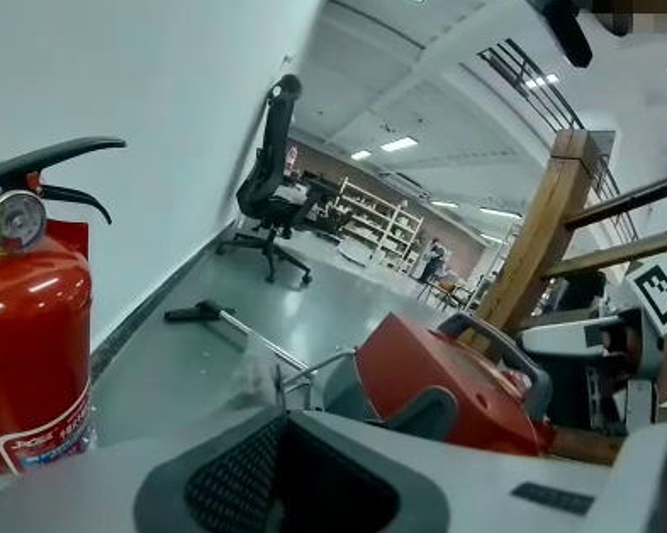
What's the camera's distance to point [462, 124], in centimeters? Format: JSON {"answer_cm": 353.9}
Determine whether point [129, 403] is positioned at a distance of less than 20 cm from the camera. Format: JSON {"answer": false}
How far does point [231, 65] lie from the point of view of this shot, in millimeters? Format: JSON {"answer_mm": 584}
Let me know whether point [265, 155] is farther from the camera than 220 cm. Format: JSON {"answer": false}
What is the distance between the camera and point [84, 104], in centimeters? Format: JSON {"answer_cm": 17.4}
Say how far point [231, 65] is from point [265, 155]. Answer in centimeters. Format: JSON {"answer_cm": 80.8}
